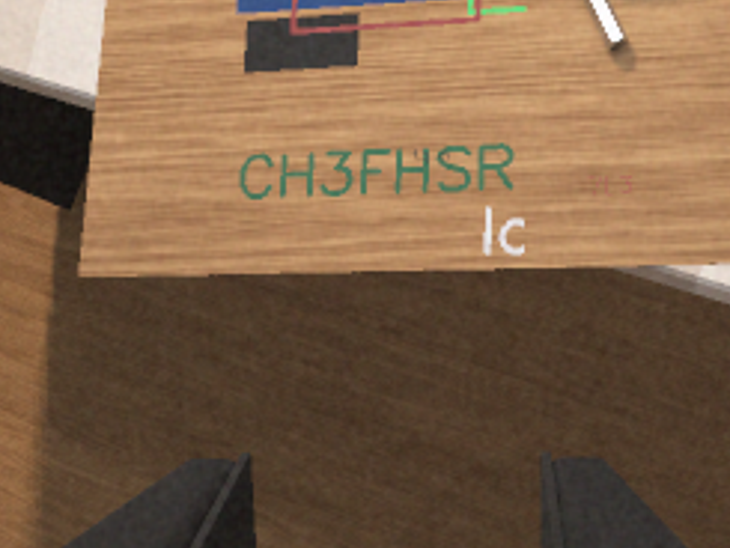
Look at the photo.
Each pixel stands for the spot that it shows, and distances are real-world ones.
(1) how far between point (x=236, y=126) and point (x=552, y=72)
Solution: 12.4 centimetres
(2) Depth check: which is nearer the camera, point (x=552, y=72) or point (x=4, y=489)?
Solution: point (x=552, y=72)
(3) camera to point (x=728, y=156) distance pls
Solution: 35.1 centimetres
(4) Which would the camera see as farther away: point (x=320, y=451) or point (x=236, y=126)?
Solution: point (x=320, y=451)
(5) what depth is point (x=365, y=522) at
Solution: 123.1 centimetres
